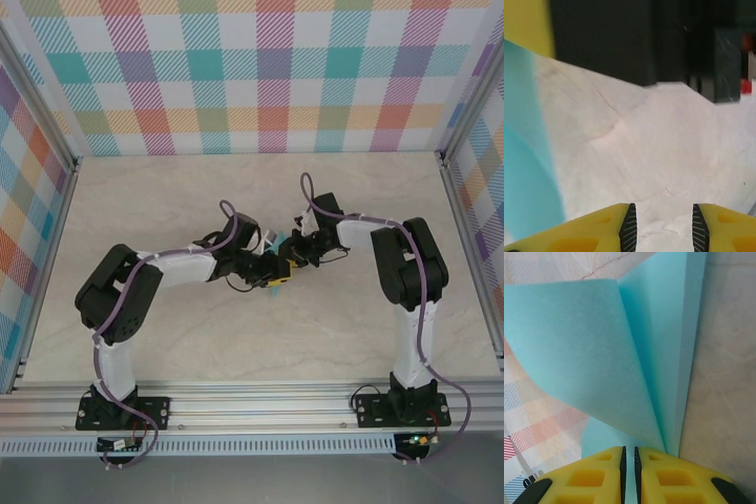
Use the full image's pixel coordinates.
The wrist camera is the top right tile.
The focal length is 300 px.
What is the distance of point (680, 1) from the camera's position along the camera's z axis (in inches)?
3.73

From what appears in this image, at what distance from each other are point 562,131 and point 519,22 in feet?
0.23

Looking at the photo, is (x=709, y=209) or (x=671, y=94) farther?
(x=671, y=94)

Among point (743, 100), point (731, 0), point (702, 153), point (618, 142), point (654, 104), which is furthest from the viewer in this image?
point (743, 100)

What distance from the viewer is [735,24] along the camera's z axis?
79mm

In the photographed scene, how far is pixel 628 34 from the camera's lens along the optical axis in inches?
3.66

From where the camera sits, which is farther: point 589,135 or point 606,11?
point 589,135

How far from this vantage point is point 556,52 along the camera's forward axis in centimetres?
9.6

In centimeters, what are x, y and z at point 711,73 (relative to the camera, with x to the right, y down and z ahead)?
(2.5, -1.6, 8.8)

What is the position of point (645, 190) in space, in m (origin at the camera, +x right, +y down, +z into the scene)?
(0.012, 0.048, 0.227)

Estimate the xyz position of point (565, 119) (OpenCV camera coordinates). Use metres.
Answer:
(-0.034, -0.004, 0.161)

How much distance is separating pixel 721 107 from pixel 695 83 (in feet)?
0.69

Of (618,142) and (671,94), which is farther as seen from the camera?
(671,94)

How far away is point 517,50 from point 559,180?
7.2 centimetres

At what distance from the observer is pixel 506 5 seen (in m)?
0.10

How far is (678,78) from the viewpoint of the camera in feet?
0.34

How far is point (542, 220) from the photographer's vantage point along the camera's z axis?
163 mm

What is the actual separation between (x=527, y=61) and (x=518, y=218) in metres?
0.08

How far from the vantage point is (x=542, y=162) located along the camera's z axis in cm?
15.6

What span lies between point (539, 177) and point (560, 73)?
54mm

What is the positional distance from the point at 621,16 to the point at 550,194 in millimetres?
109

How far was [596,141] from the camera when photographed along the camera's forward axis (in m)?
0.18

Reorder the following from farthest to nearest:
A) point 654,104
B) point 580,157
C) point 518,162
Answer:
point 654,104 → point 580,157 → point 518,162
